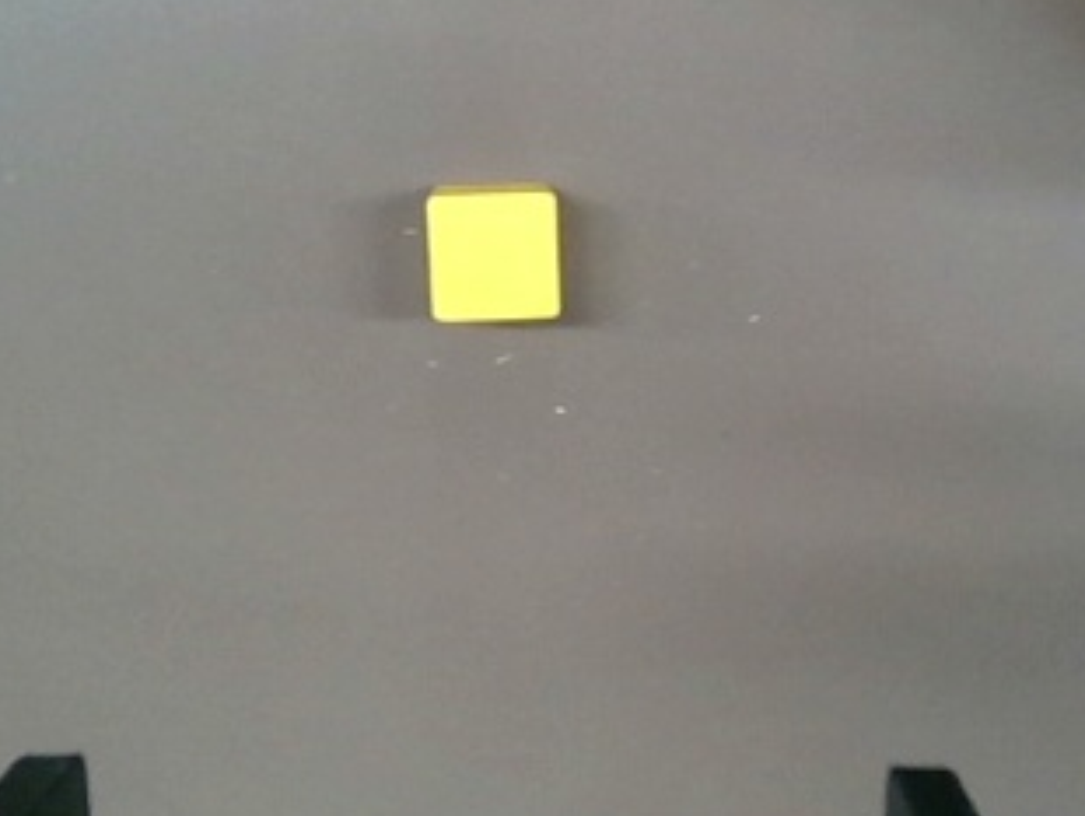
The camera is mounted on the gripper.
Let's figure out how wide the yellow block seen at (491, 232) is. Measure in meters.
0.050 meters or so.
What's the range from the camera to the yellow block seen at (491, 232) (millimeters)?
I'd estimate 529 millimeters.
